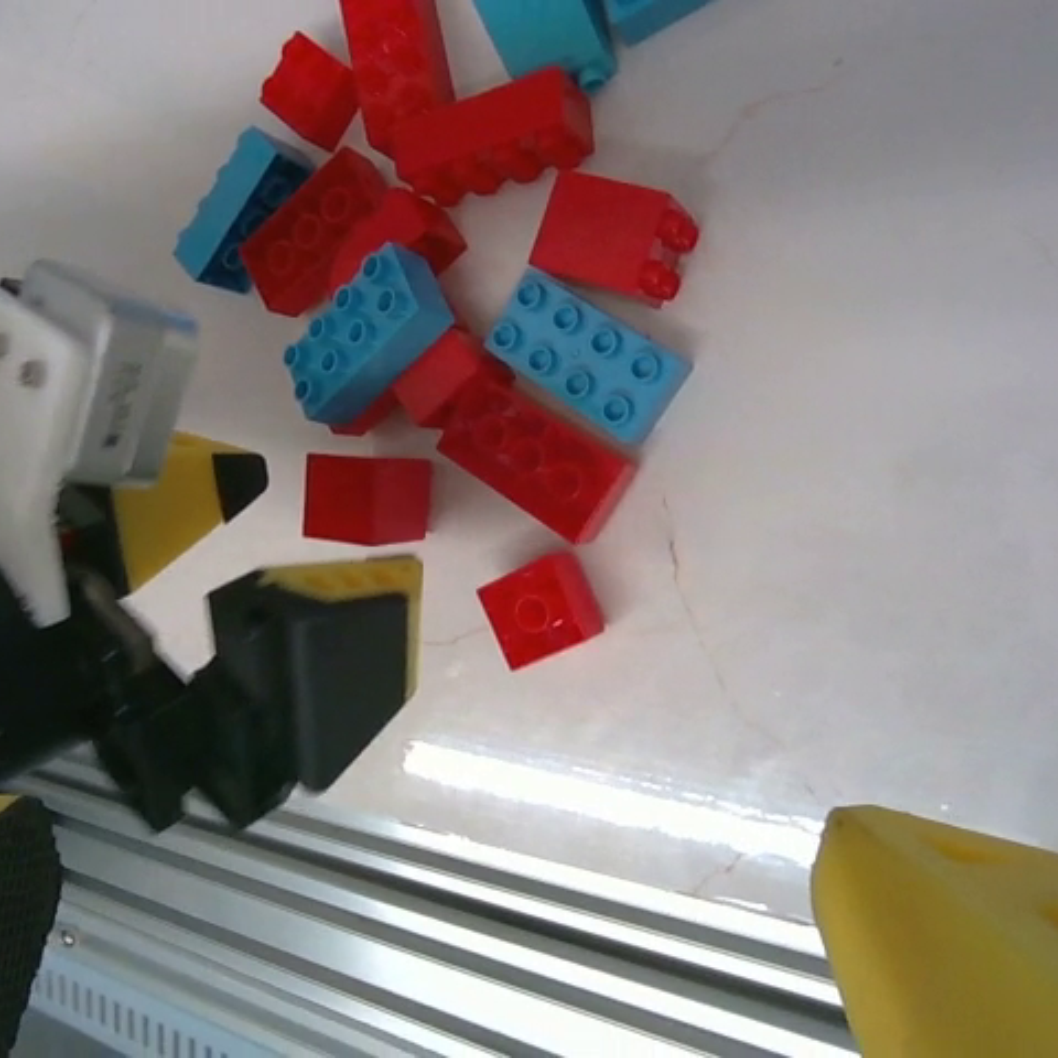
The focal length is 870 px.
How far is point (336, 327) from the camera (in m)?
0.31
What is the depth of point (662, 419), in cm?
29.5
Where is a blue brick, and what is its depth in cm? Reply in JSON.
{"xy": [611, 373], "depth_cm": 28.4}
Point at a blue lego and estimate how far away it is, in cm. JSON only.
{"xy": [263, 170], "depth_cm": 34.0}
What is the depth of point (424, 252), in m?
0.32
